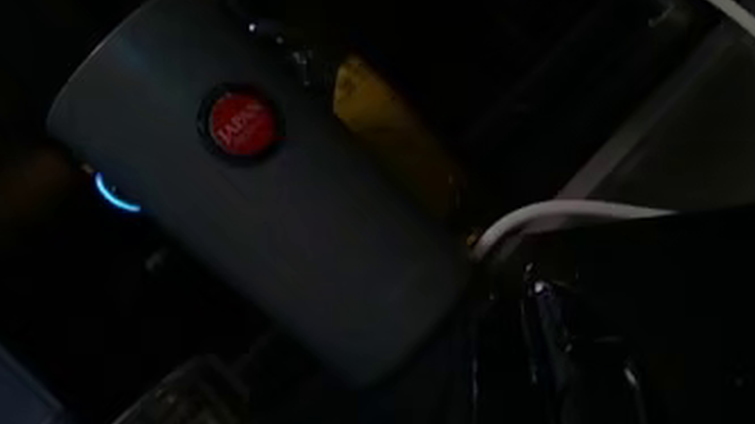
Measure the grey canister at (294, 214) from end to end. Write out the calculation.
Actual size ≈ 23.9 cm
Edges: (104, 42), (427, 335)
Size in pixels = √((427 − 104)² + (335 − 42)²) = 436 px
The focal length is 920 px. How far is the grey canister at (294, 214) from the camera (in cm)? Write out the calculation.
Depth = focal length × actual size ÷ size in pixels = 920 × 23.9 ÷ 436 = 50.4 cm
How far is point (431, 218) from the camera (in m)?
0.562
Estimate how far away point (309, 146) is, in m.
0.523
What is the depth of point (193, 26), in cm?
51.3
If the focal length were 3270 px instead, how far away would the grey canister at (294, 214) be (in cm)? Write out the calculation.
Depth = focal length × actual size ÷ size in pixels = 3270 × 23.9 ÷ 436 = 179.2 cm
